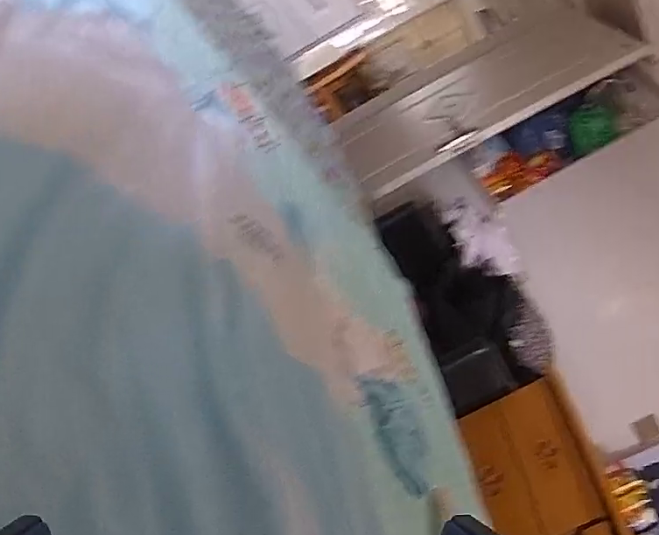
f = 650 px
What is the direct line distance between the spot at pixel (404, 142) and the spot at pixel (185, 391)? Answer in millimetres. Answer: ~2956 mm.
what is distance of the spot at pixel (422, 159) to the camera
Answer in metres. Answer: ~2.968 m.
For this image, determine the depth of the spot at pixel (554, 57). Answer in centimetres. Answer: ~304.0 cm.
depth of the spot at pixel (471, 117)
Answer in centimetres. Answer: ~302.2 cm.
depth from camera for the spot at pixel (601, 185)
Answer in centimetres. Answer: ~269.0 cm.
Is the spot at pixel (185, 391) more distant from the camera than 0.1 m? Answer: Yes.
